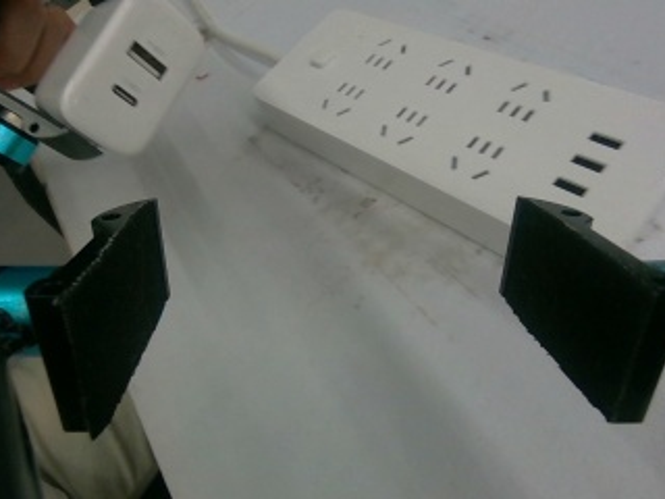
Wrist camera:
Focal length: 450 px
**Question:** Would shifting the white charger to the right, in the camera's view, reduce its clearance from the power strip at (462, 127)?
**Answer:** Yes

**Question:** In standard image pixel coordinates, would the check x(the white charger) < x(the power strip) pass?
**Answer:** Yes

**Question:** A gripper starting at the camera moves straight at a fixed speed. Which of the white charger or the power strip takes less time to reach?
**Answer:** The white charger

**Question:** Which of the white charger or the power strip could the wrist camera touch with a shorter straight move?
**Answer:** The white charger

